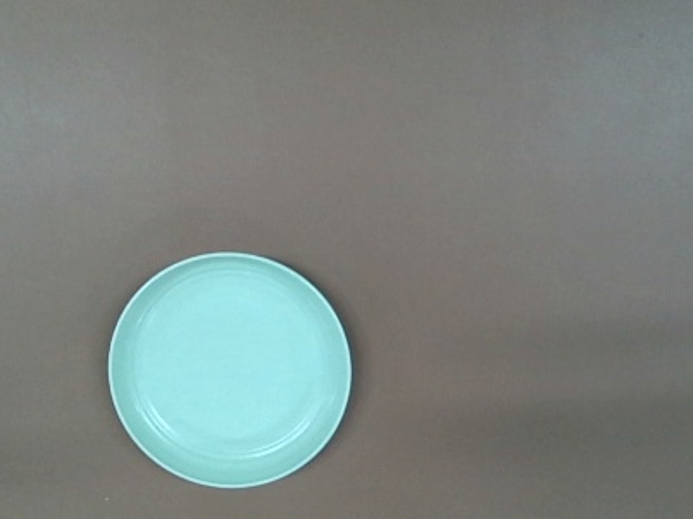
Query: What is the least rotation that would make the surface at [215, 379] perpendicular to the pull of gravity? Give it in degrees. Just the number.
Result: 1
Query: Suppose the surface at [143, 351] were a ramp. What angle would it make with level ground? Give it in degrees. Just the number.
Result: 21
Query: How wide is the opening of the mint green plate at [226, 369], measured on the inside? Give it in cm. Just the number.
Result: 18.7
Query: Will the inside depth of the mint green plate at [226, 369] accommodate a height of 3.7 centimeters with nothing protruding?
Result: no
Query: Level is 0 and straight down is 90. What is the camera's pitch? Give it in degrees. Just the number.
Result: 84
